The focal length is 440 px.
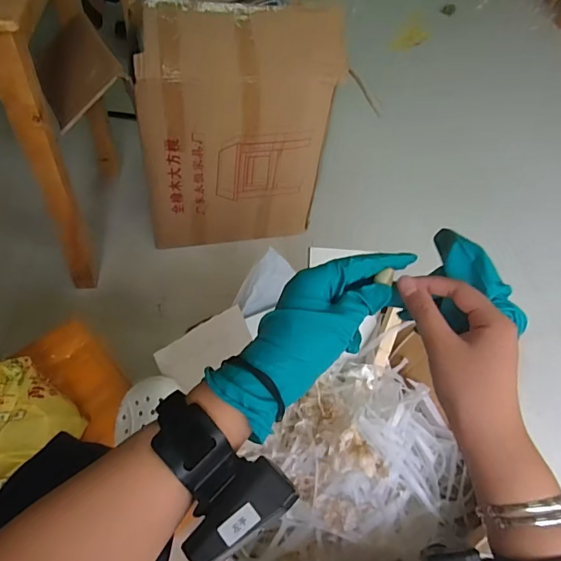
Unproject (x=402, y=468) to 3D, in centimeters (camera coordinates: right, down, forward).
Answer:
(20.3, 31.5, 74.9)

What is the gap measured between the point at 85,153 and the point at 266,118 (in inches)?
27.35

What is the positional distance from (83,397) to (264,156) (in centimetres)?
72.7

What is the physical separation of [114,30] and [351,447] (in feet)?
7.066

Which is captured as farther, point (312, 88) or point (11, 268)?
point (11, 268)

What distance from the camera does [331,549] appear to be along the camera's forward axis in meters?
0.741

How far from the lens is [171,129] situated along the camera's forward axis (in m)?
1.037

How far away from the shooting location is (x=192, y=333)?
2.473 feet

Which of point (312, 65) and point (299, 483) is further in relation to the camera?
point (312, 65)

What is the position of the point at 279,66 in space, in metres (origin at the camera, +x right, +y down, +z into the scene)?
(-0.003, -0.483, 0.975)

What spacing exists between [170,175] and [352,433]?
0.789m

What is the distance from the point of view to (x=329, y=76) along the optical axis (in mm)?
999

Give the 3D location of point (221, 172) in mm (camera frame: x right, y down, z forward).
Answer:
(-161, -295, 1173)

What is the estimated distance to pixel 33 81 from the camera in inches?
31.33

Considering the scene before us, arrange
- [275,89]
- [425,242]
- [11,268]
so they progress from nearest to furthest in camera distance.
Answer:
[275,89], [11,268], [425,242]

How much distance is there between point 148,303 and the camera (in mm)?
1315

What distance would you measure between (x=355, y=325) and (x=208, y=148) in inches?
35.70

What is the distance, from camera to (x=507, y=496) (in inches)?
10.61

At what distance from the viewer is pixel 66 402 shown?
0.762m

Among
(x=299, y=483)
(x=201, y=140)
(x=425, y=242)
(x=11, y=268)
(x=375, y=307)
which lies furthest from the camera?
(x=425, y=242)

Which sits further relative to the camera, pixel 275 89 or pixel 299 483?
pixel 275 89

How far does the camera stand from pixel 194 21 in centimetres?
95.7

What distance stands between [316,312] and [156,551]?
0.564ft
